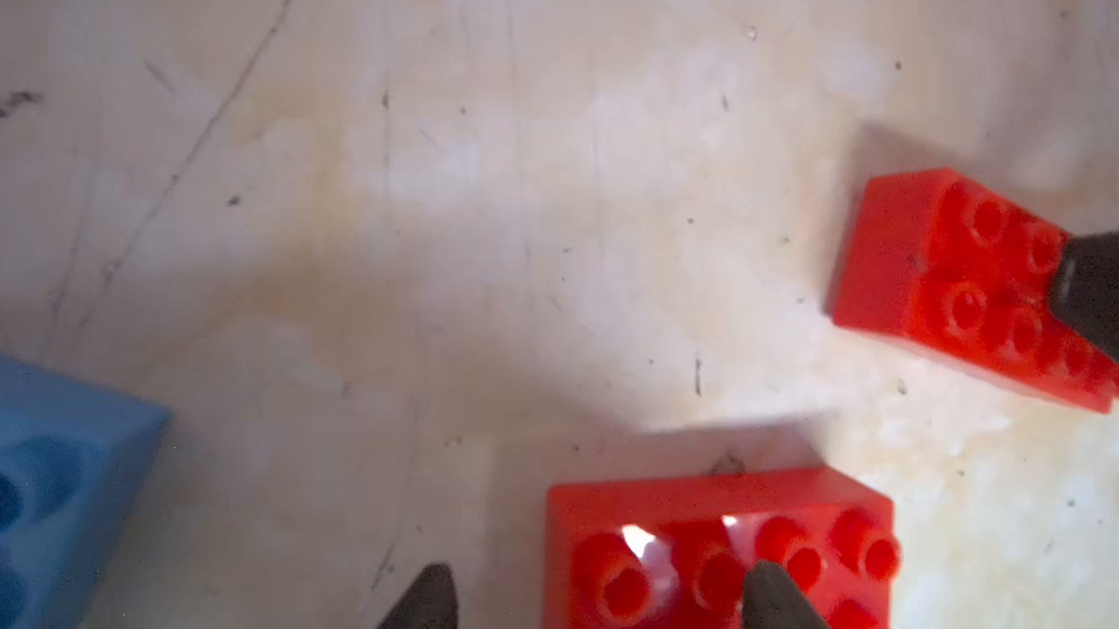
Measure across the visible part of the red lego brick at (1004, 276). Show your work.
Real span ≈ 3.1 cm
Edges: (971, 369), (1027, 213)
Span in the image = √((1027 − 971)² + (369 − 213)²) = 166 px
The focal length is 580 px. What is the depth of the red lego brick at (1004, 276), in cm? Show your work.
Distance = focal length × real span / span in the image = 580 × 3.1 / 166 = 10.8 cm
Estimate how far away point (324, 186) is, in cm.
9.5
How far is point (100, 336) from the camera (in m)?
0.09
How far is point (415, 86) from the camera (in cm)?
9.9
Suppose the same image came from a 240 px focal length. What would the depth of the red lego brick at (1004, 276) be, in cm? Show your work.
Distance = focal length × real span / span in the image = 240 × 3.1 / 166 = 4.5 cm
